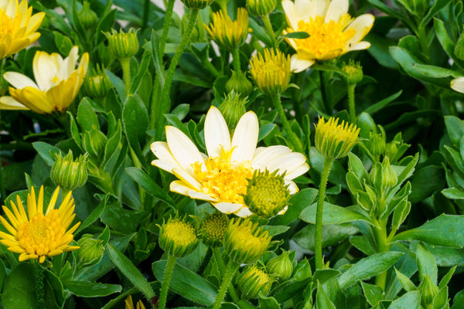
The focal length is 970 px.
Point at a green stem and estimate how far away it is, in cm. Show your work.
Position in the image: (172, 70)
Edges: (156, 137), (193, 8)
Size in the image = √((193 − 156)² + (137 − 8)²) = 134 px
True size ≈ 5.3 cm
Depth = focal length × true size ÷ size in the image = 970 × 5.3 ÷ 134 = 38.4 cm
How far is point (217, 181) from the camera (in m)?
0.371
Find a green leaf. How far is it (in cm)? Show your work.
Position in the image: (368, 268)
Edges: (339, 283), (402, 252)
Size in the image = √((402 − 339)² + (283 − 252)²) = 70 px
True size ≈ 2.7 cm
Depth = focal length × true size ÷ size in the image = 970 × 2.7 ÷ 70 = 37.4 cm
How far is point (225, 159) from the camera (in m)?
0.380
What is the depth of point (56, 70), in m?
0.467
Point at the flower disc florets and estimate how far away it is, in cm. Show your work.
Position in the image: (267, 194)
Edges: (266, 170), (267, 218)
Size in the image = √((267 − 266)² + (218 − 170)²) = 48 px
True size ≈ 1.6 cm
Depth = focal length × true size ÷ size in the image = 970 × 1.6 ÷ 48 = 32.3 cm
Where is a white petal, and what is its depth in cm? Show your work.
Position in the image: (245, 137)
Edges: (240, 161), (251, 111)
Size in the image = √((251 − 240)² + (161 − 111)²) = 51 px
True size ≈ 2.0 cm
Depth = focal length × true size ÷ size in the image = 970 × 2.0 ÷ 51 = 38.0 cm
